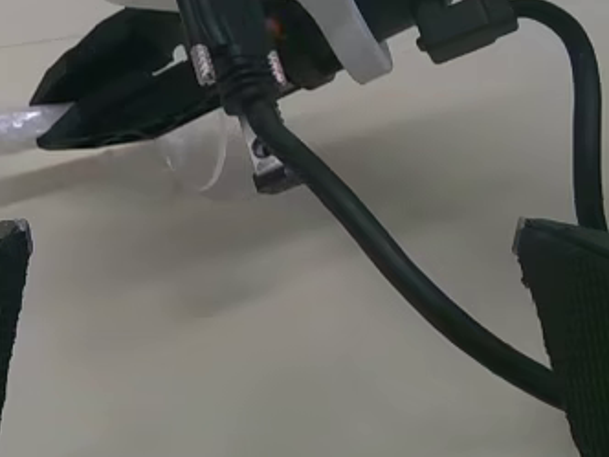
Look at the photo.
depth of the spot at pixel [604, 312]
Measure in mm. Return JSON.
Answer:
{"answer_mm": 88}
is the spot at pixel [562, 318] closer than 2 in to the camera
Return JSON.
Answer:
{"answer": false}
